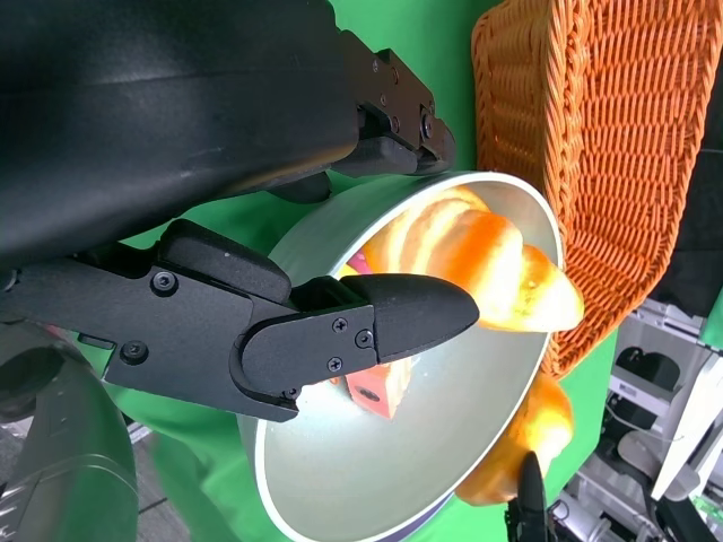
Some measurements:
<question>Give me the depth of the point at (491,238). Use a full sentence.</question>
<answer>The camera is separated from the point at (491,238) by 19.7 centimeters.</answer>
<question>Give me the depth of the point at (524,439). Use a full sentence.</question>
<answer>The camera is separated from the point at (524,439) by 32.5 centimeters.</answer>
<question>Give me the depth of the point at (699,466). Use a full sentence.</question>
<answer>The camera is separated from the point at (699,466) by 207.6 centimeters.</answer>
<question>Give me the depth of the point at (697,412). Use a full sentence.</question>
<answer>The camera is separated from the point at (697,412) by 112.6 centimeters.</answer>
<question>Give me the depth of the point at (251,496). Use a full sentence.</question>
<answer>The camera is separated from the point at (251,496) by 29.7 centimeters.</answer>
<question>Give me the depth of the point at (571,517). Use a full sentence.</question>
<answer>The camera is separated from the point at (571,517) by 253.4 centimeters.</answer>
